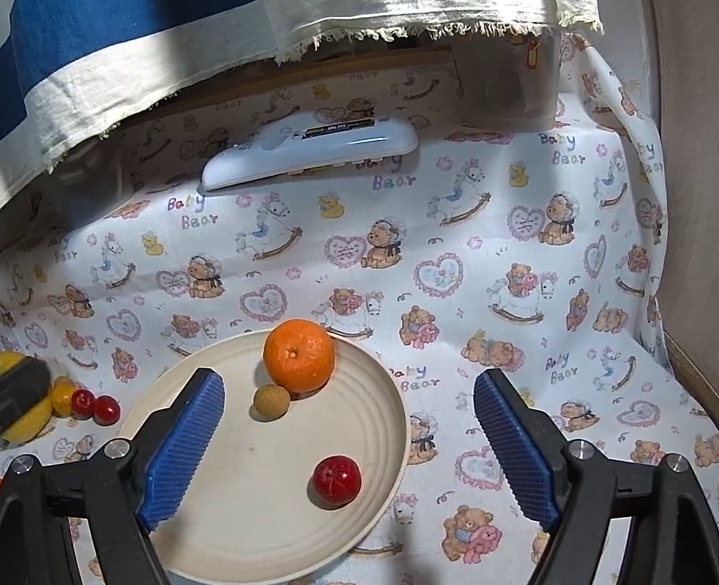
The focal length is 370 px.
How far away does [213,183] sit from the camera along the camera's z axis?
0.218m

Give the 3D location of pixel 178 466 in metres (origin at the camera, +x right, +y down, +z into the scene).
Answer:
(-0.043, 0.042, 0.074)

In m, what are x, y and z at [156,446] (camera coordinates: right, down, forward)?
(-0.046, 0.036, 0.070)

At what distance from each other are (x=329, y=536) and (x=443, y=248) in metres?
0.200

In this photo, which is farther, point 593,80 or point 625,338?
point 625,338

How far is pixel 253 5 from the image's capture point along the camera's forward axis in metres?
0.198

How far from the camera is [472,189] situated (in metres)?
0.236

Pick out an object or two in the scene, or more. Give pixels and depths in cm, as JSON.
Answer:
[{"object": "bear-print cloth", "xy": [501, 251], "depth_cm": 25.1}, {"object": "small brown fruit", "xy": [270, 401], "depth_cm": 22.8}, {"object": "white remote", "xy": [309, 152], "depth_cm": 20.6}, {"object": "large orange", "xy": [298, 355], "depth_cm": 23.7}, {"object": "red fruit", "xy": [336, 481], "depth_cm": 17.4}]

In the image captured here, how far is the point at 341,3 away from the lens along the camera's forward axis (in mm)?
126

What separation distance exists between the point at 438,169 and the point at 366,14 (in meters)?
0.116

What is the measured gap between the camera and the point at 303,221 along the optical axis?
0.778ft

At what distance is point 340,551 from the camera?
0.136 metres

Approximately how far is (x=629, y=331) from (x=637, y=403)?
0.291ft

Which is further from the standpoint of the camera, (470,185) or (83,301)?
(83,301)

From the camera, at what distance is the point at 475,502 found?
17.0cm

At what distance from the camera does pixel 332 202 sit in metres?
0.232

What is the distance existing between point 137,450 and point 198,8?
262mm

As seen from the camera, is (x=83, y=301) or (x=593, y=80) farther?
(x=83, y=301)
